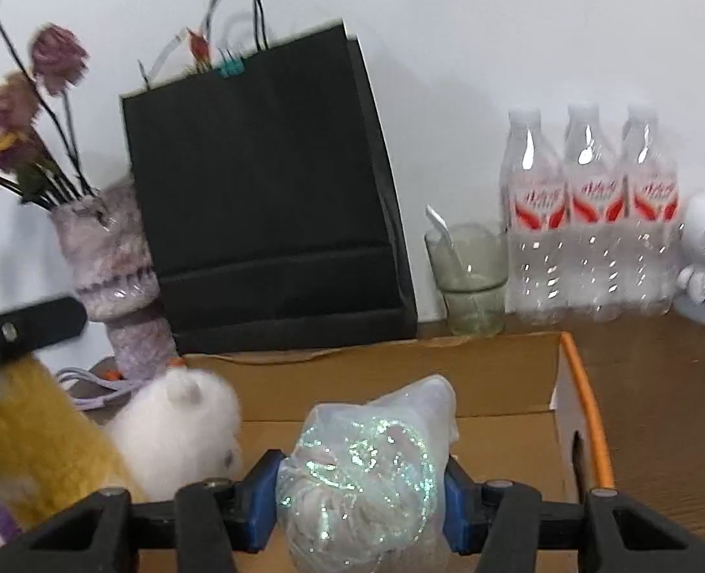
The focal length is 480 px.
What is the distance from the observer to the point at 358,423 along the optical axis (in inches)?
4.65

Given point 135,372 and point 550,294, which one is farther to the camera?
point 135,372

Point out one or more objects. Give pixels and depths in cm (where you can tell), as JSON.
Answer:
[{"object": "glittery bag", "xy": [366, 480], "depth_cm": 10.6}, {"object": "cardboard box", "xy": [566, 393]}, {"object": "plush toy", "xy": [35, 445]}]

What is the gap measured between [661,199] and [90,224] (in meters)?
0.588

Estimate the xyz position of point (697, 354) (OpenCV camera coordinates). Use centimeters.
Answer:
(32.3, 5.3, 36.1)

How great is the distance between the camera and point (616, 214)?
41.4 centimetres

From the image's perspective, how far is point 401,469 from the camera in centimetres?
10.8

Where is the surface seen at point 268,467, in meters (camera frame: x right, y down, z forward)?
(-0.021, 0.044, 0.111)

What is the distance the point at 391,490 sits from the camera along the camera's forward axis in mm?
104

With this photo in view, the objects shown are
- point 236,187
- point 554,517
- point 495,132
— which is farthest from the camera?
point 495,132

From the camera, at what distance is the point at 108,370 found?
58.4cm

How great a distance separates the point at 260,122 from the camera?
1.341ft

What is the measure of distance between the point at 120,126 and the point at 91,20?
0.164 metres

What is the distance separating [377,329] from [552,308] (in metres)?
0.192

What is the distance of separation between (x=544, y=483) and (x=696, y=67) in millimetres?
458

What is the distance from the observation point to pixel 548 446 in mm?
302

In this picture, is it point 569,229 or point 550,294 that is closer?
point 569,229

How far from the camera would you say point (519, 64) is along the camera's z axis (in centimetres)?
43.4
